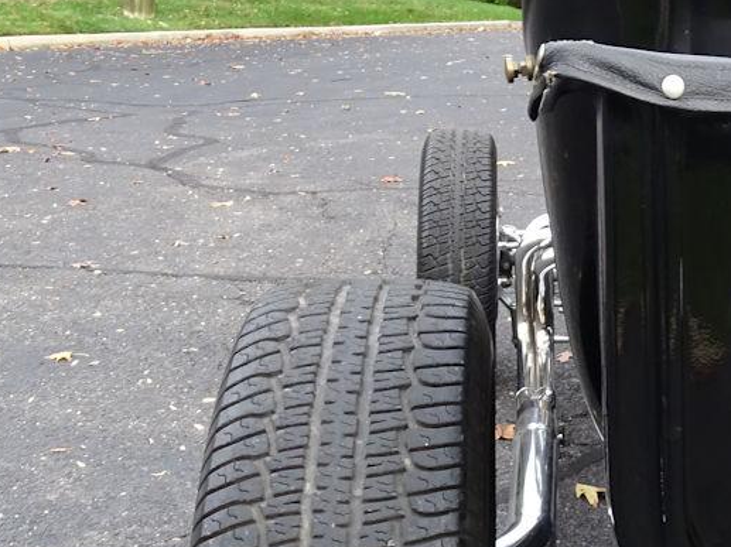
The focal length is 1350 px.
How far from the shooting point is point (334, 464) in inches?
56.9

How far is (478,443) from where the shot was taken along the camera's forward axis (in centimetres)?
153

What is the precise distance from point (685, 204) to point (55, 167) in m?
6.91

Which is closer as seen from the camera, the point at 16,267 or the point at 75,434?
the point at 75,434

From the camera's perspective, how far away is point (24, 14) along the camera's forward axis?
1705 centimetres

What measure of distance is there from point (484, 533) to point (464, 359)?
21 centimetres

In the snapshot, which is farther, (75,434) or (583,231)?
(75,434)

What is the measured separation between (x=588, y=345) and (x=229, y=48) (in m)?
14.7

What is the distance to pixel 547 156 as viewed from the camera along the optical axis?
1.57m

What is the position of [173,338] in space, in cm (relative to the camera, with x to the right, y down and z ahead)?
(-62, 21, 459)

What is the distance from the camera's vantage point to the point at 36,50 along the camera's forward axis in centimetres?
1498

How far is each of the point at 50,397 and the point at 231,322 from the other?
827 millimetres

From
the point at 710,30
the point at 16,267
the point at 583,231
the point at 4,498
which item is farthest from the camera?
the point at 16,267

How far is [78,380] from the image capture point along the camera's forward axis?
13.8 feet

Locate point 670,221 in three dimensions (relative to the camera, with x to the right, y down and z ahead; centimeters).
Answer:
(26, -4, 114)

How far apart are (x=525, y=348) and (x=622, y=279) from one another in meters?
1.47

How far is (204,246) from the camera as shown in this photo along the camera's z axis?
586cm

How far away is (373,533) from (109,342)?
3286 mm

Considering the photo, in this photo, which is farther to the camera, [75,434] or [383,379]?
[75,434]

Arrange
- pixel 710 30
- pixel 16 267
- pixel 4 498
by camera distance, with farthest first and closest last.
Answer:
pixel 16 267, pixel 4 498, pixel 710 30

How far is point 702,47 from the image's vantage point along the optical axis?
1166 mm

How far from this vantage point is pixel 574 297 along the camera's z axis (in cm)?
151

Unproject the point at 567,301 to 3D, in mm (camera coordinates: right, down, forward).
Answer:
(236, 33, 1568)
